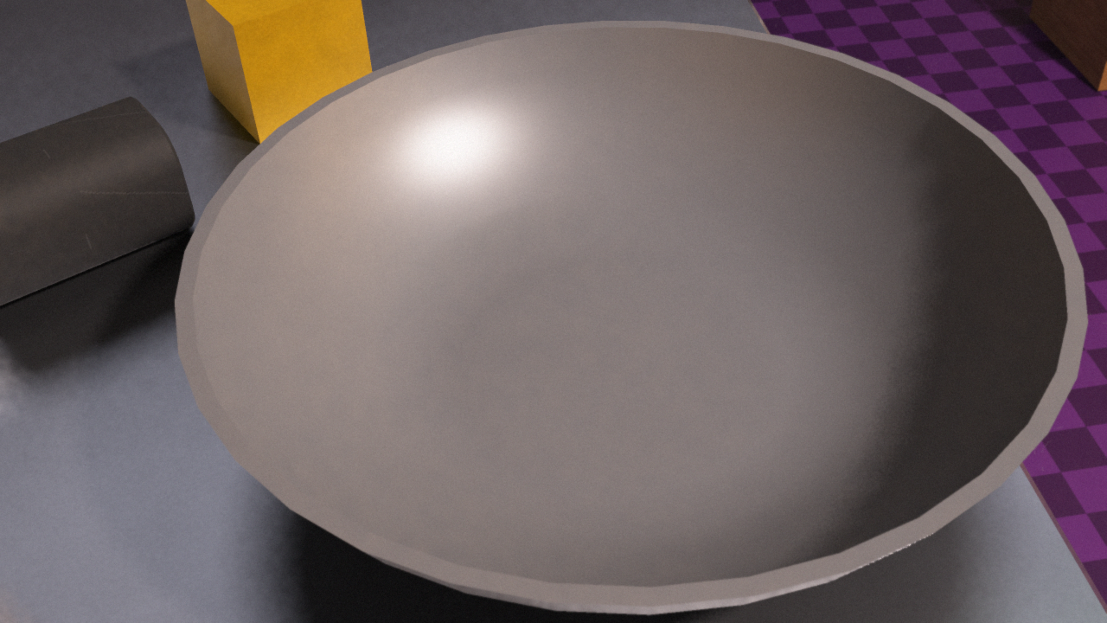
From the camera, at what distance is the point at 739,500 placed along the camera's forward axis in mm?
209

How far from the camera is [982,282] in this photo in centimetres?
22.2

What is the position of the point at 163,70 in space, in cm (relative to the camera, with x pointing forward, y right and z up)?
(33.1, -10.4, 6.4)

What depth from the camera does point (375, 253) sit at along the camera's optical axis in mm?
249

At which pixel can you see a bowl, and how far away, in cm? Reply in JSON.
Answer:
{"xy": [630, 315], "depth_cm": 24.5}

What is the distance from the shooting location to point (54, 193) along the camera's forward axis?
0.819 feet

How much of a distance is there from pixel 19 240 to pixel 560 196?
11.1cm

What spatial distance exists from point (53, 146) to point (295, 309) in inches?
2.77

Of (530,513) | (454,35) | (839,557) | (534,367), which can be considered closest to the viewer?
(839,557)

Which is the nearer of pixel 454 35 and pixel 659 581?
pixel 659 581

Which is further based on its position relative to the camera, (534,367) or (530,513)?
(534,367)

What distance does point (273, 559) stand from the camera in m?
0.21

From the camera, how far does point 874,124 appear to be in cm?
25.1

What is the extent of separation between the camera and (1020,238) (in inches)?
8.58

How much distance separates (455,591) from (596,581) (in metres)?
0.03

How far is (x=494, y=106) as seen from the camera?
268mm

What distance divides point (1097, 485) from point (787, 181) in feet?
3.67

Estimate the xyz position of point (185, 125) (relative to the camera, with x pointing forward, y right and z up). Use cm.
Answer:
(31.0, -9.2, 4.7)
